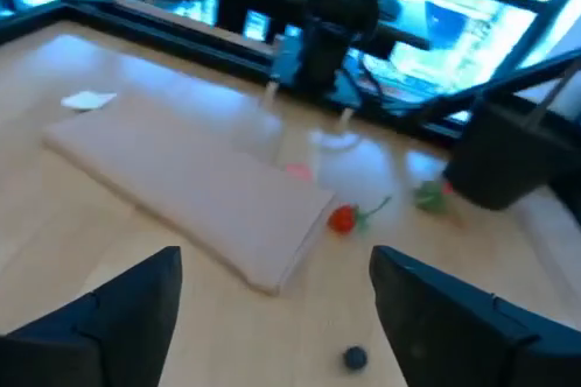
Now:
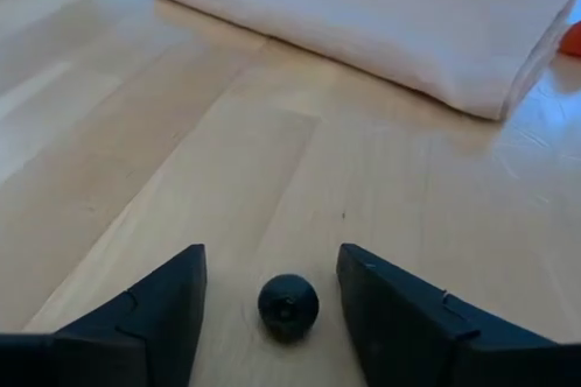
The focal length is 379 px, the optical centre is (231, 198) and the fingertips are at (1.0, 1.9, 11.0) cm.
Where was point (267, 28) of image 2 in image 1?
[138, 200]
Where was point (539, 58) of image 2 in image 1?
[309, 242]
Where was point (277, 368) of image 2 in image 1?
out of view
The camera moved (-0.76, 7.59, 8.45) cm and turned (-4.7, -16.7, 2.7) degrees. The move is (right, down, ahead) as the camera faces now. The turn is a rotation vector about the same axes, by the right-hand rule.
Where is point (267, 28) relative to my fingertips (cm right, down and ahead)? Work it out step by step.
Same point in image 1: (138, 200)
Lens distortion: small
With the camera's turn undone = (138, 200) rotated by (4.7, 16.7, -2.7) degrees = (250, 171)
Parallax in y = 171 - 28 = 143 px
Pixels from centre = 171 - 198 = -27 px
Depth = (focal length · move down - pixels from centre · move ahead) / parallax = (379 · 7.59 - (-27) · 8.45) / 143 = (2876.61 - (-228.15)) / 143 = 3104.76 / 143 = 21.7 cm
Right of the camera = (x - centre x) · depth / focal length = (267 - 231) · 21.7 / 379 = 2.1 cm
Down from the camera = (y - centre y) · depth / focal length = (28 - 198) · 21.7 / 379 = -9.7 cm
From the fingertips = (right, down, depth) - fingertips = (2.1, -9.7, 21.7) - (1.0, 1.9, 11.0) = (1.1, -11.6, 10.7) cm
Between the fingers? no
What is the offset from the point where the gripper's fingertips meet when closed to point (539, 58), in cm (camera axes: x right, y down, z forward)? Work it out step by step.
Same point in image 1: (309, 242)
Lens distortion: small
With the camera's turn undone = (309, 242) rotated by (4.7, 16.7, -2.7) degrees = (436, 207)
Parallax in y = 207 - 58 = 149 px
Pixels from centre = 207 - 198 = 9 px
Depth = (focal length · move down - pixels from centre · move ahead) / parallax = (379 · 7.59 - 9 · 8.45) / 149 = (2876.61 - 76.05) / 149 = 2800.56 / 149 = 18.8 cm
Right of the camera ≈ 15.5 cm
Down from the camera ≈ -7.0 cm
From the fingertips = (right, down, depth) - fingertips = (15.5, -7.0, 18.8) - (1.0, 1.9, 11.0) = (14.5, -8.9, 7.8) cm
Between the fingers? no
